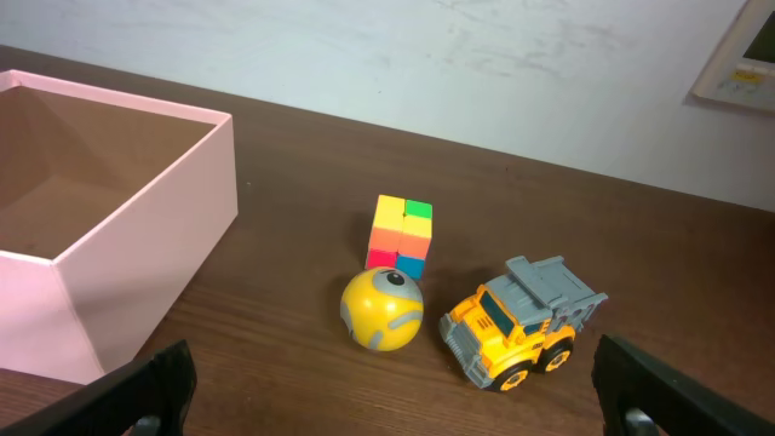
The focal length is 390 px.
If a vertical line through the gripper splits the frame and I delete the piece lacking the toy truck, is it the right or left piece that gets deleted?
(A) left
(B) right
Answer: (A) left
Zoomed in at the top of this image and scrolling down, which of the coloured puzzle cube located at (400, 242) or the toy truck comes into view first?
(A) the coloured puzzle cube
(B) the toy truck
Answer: (A) the coloured puzzle cube
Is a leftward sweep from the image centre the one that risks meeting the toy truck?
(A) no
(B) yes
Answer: (A) no
